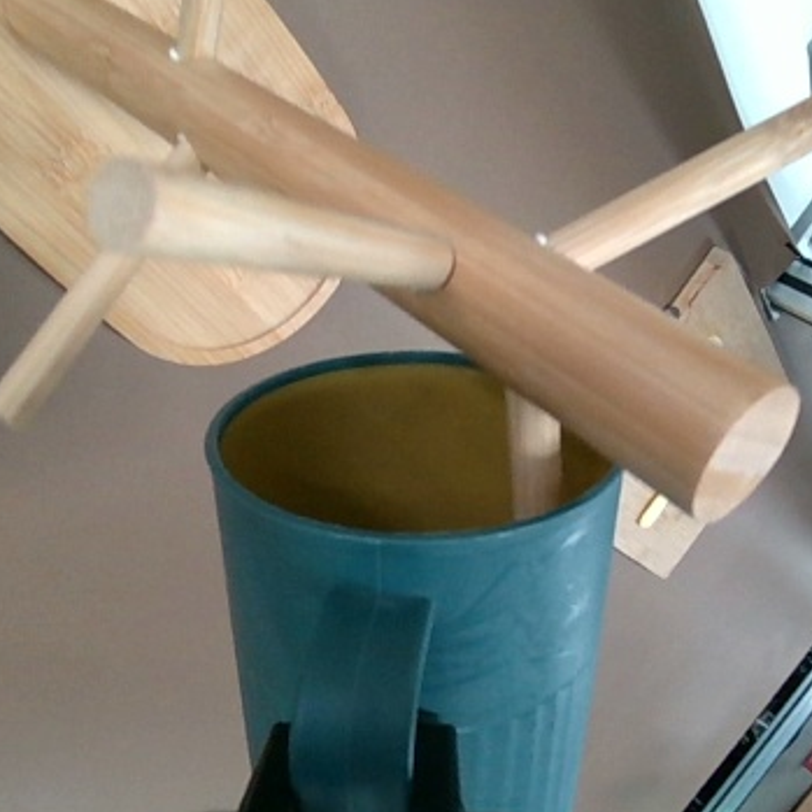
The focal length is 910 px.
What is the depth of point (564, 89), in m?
0.490
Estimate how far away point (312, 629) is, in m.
0.150
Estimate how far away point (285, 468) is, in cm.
19.1
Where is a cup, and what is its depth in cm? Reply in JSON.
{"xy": [392, 592], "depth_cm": 14.2}
